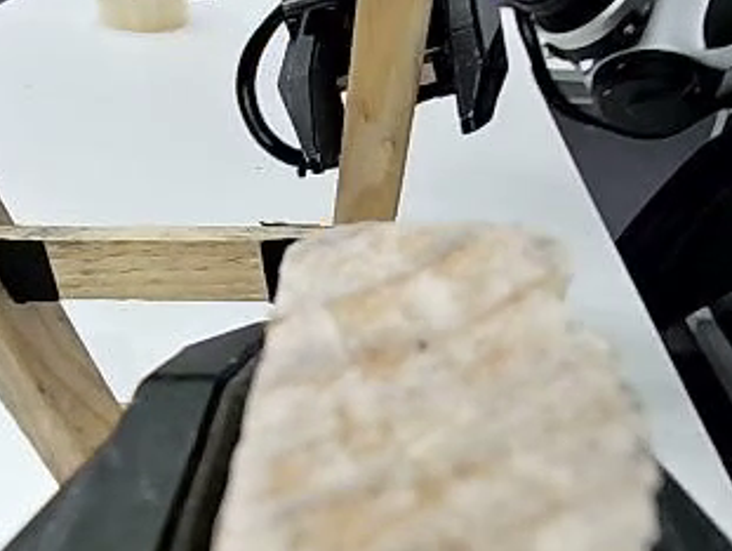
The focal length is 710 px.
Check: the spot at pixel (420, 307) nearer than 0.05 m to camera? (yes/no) no
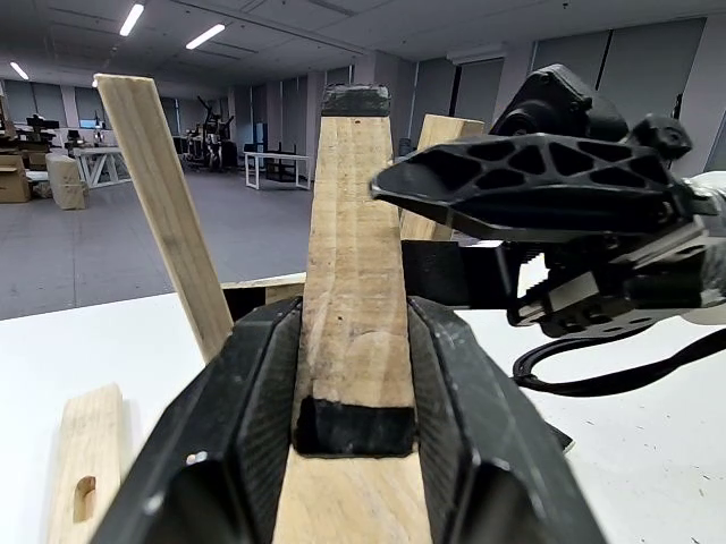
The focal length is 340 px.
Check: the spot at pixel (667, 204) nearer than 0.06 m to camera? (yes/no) no
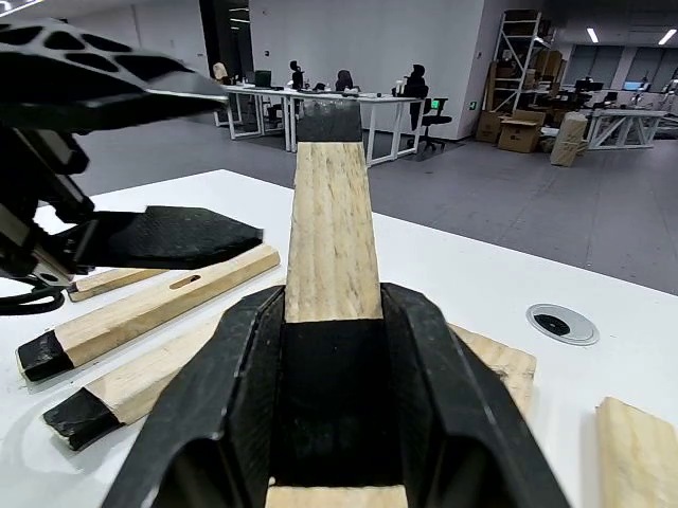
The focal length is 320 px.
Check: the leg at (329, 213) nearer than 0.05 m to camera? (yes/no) no
